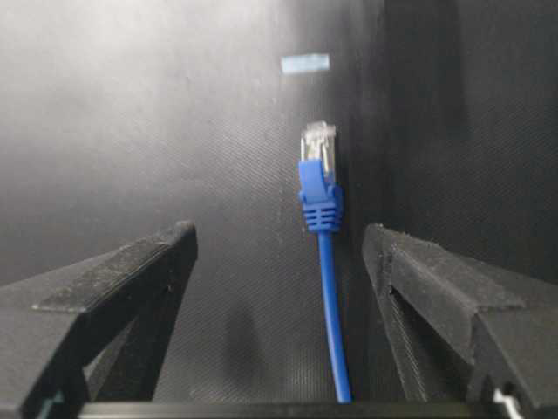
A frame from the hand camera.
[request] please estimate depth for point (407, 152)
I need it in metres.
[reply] Roughly 0.192m.
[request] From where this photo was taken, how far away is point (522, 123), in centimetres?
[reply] Depth: 18.9cm.
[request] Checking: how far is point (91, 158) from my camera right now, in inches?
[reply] Looks like 8.1in.
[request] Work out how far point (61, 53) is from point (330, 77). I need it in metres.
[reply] Roughly 0.103m.
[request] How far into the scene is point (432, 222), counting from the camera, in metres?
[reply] 0.186m.
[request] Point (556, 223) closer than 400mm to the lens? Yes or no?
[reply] yes
